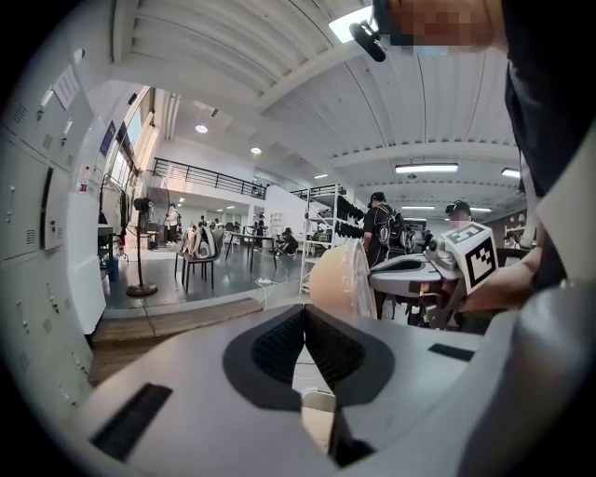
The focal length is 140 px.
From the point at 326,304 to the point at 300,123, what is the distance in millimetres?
2643

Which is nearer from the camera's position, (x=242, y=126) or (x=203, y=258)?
(x=203, y=258)

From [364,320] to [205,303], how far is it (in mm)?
1887

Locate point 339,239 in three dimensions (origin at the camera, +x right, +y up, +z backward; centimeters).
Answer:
(68.0, -6.2, -243.9)

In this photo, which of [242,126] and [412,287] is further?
[242,126]

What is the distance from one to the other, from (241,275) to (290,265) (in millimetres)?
1565

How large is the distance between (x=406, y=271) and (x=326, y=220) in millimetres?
2236

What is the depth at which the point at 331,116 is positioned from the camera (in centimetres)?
173.6

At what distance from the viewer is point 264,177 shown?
7.302 metres

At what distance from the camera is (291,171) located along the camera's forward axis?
292.70 inches

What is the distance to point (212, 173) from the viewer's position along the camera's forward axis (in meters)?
5.643

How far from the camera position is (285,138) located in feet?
6.601

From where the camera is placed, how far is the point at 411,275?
0.169m

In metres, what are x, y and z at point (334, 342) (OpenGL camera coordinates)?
(0.020, -0.064, -0.071)

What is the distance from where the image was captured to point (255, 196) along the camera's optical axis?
286.68 inches

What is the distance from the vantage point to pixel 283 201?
267.57 inches

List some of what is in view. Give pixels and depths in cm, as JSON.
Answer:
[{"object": "container", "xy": [340, 279], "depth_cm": 14.4}]

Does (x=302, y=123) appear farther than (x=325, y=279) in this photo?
Yes
